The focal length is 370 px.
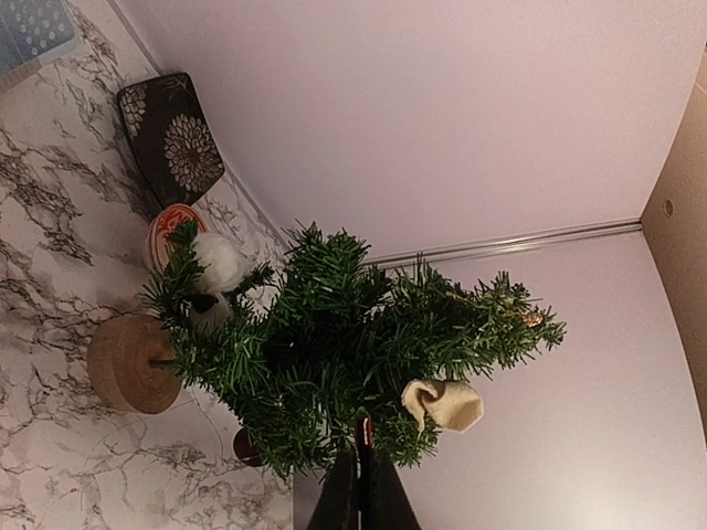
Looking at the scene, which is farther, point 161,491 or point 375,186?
point 375,186

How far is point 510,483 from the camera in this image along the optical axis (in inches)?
25.52

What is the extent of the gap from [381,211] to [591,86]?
51.8 centimetres

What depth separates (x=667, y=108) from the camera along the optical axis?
1.725 feet

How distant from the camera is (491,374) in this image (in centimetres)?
77.9

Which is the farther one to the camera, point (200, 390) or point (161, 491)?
point (200, 390)

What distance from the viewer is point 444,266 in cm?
95.2

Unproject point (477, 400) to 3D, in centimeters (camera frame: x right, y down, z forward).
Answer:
(8.0, 8.7, 23.6)

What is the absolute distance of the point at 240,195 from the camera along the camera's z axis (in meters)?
0.696

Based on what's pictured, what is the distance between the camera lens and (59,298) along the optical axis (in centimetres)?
28.8

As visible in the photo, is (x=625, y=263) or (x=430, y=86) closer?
(x=430, y=86)

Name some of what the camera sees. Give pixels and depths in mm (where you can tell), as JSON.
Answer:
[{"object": "white ball", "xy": [220, 263], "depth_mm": 258}, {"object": "dark patterned pouch", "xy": [171, 134], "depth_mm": 485}, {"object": "tree", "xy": [331, 331], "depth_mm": 265}, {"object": "brown ball", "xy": [246, 444]}]

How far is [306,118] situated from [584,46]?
0.500m

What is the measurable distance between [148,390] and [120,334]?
0.067 meters

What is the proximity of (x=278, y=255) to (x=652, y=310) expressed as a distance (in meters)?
0.919

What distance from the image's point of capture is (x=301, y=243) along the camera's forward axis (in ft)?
0.855

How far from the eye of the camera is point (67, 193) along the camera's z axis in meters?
0.309

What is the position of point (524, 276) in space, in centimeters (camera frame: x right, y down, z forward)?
(41.1, 1.0, 87.6)
